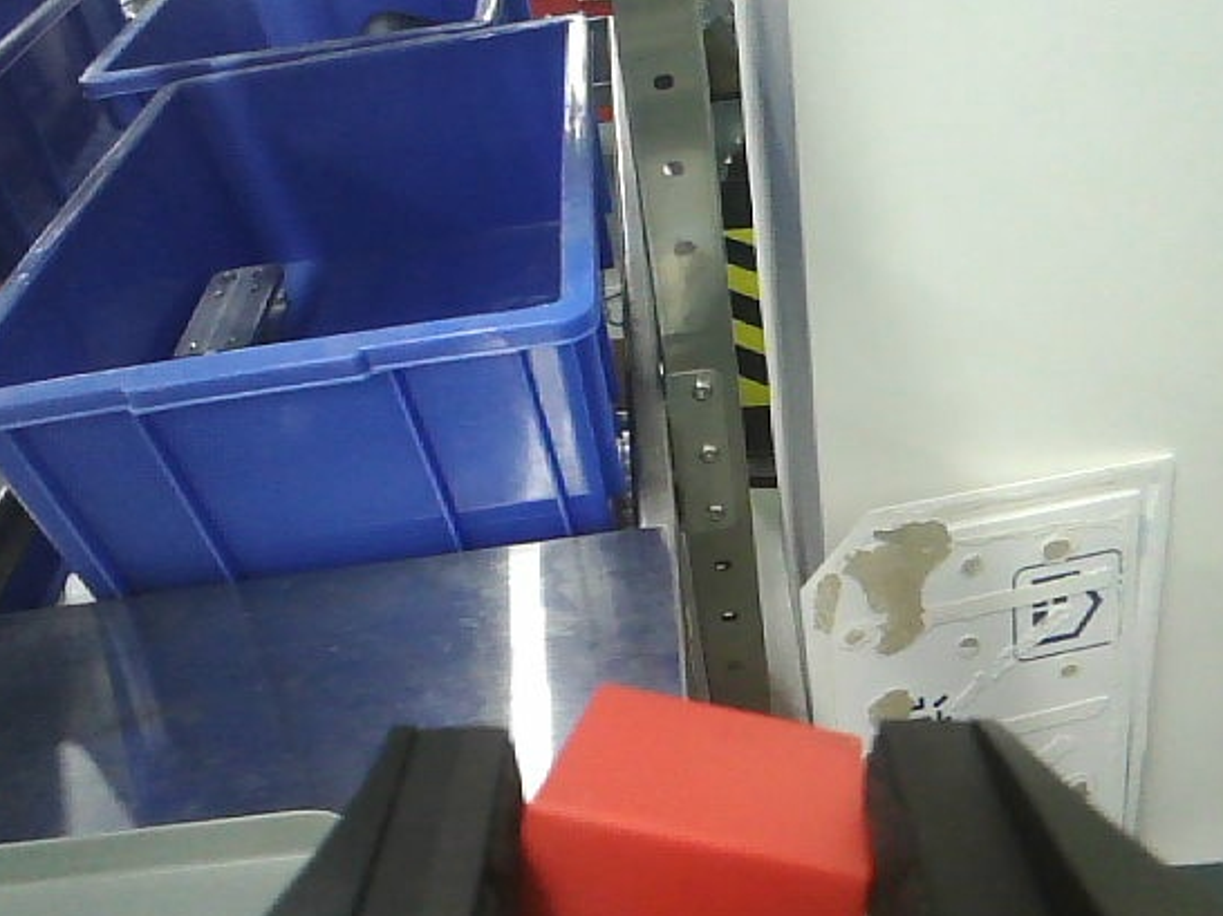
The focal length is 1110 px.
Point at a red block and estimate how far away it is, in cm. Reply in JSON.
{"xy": [699, 854], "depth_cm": 9.3}
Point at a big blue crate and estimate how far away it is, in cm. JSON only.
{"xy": [431, 410], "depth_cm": 61.0}
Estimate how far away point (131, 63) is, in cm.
99.0
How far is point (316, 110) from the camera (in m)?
0.95
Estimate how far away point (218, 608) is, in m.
0.64
